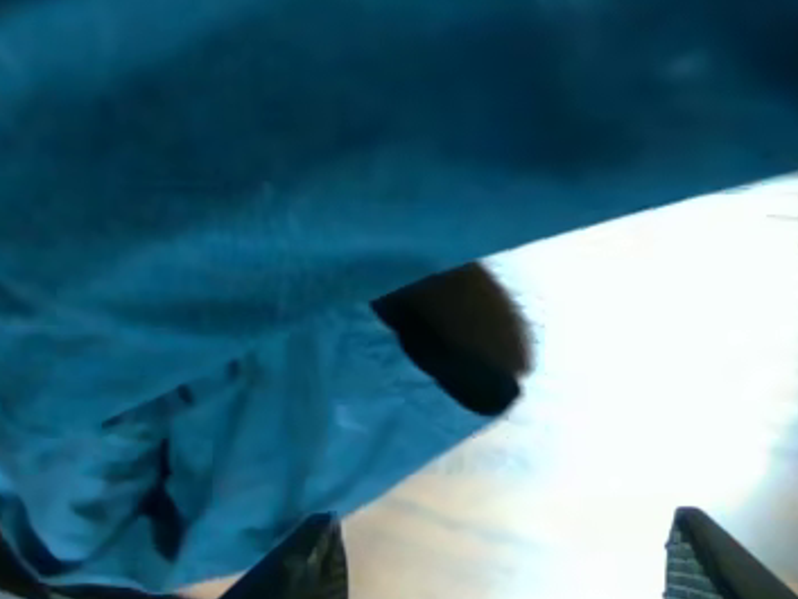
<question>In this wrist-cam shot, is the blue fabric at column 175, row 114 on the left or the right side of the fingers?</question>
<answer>left</answer>
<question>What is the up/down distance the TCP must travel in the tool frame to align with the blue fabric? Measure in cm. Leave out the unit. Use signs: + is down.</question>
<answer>-3.9</answer>
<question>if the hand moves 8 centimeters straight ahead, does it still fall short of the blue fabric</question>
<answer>Yes.</answer>
